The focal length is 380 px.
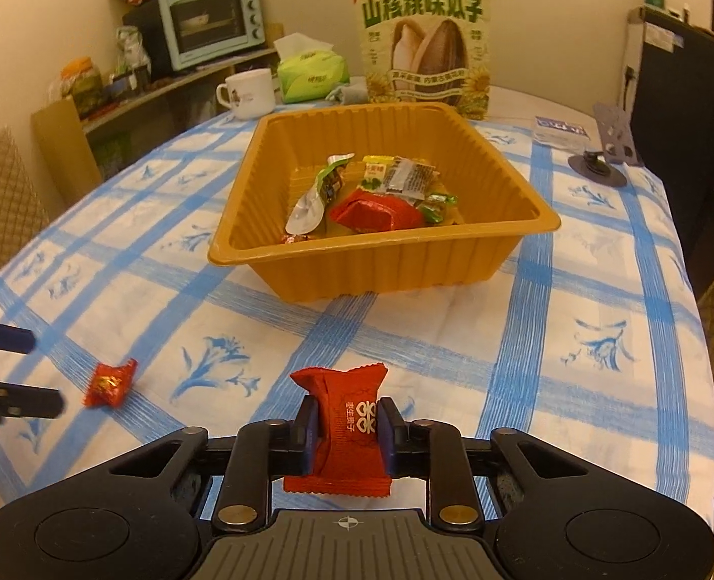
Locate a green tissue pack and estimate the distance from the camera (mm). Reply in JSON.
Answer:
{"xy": [313, 75], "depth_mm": 642}

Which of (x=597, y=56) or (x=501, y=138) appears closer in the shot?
(x=501, y=138)

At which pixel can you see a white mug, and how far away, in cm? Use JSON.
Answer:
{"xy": [248, 93], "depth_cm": 57.9}

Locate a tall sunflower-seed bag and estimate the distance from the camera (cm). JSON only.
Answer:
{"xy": [424, 43], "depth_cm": 45.9}

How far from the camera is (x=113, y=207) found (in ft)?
1.404

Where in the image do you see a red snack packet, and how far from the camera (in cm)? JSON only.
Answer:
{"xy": [344, 436], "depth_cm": 12.9}

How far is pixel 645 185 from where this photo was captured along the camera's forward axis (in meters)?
0.386

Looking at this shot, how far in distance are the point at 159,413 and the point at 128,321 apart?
102mm

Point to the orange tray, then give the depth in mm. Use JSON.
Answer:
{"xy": [379, 270], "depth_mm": 239}

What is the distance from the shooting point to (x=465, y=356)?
22.1 cm

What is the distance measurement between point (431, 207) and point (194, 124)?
1273 millimetres

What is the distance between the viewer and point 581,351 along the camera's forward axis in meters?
0.216

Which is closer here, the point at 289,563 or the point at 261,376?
the point at 289,563

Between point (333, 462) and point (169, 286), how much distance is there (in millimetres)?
232

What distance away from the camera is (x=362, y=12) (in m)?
0.427

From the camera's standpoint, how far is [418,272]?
24.7 cm

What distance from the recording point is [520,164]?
1.367 feet

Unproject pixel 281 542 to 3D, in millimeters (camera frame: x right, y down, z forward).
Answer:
(-11, 39, 48)

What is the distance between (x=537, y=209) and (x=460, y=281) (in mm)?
76

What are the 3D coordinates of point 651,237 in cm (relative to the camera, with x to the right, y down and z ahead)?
(30.7, -6.1, 30.3)

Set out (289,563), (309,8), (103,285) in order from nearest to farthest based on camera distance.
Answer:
(289,563), (103,285), (309,8)

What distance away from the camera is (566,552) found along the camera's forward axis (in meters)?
0.041
